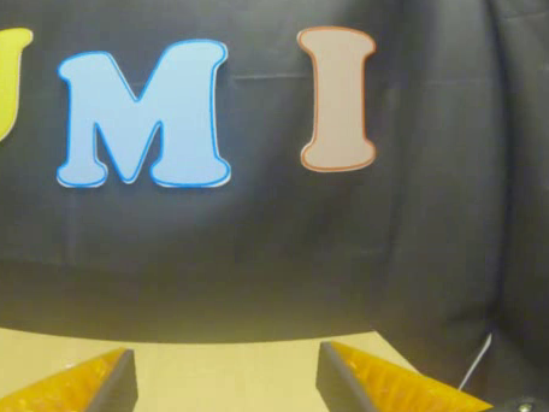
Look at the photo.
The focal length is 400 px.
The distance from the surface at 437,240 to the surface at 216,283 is 458mm.
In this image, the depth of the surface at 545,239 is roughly 571mm.
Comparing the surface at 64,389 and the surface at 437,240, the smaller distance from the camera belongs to the surface at 64,389.
